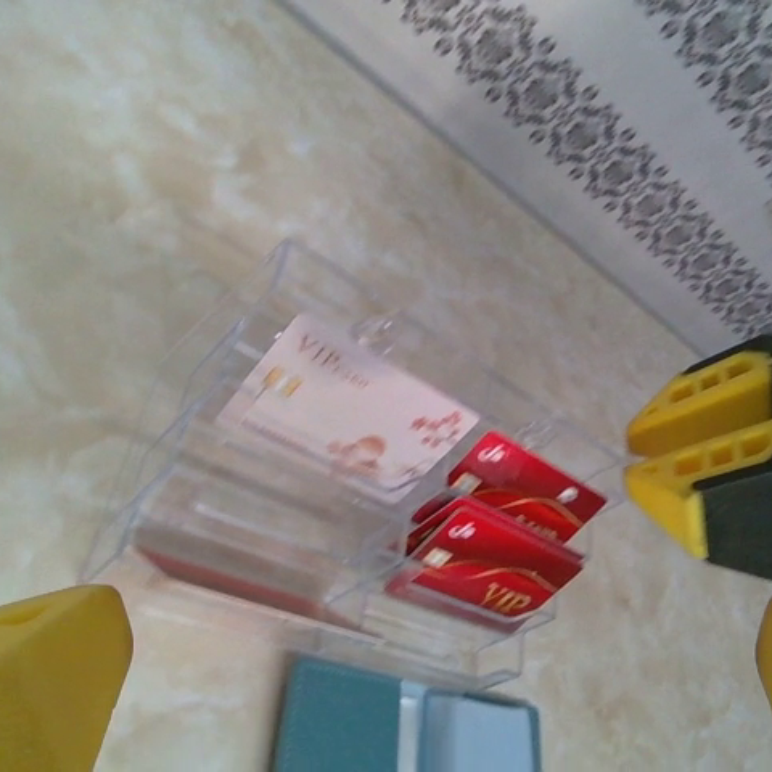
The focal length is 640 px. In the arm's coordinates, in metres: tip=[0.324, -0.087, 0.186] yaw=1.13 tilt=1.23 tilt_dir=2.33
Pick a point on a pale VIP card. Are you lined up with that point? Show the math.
Pale VIP card: at (322, 394)
Where the gripper would land if lowered straight down: (44, 725)
Error right in the picture ≈ 0.042 m
Error up in the picture ≈ 0.113 m
Picture right, in the arm's axes = (cos(yaw), sin(yaw)) = (cos(1.13), sin(1.13)) = (0.427, 0.904)
Picture up, in the arm's axes = (-sin(yaw), cos(yaw)) = (-0.904, 0.427)
Move = error right × picture right + error up × picture up = 0.042 × (0.427, 0.904) + 0.113 × (-0.904, 0.427) = (-0.084, 0.086) m
Target = tip + move = (0.324, -0.087) + (-0.084, 0.086) = (0.240, -0.001) m
Length of the move = √((-0.084)² + 0.086²) = 0.120 m
Lined up (within 0.02 m)? 0.120 ≥ 0.02, so no
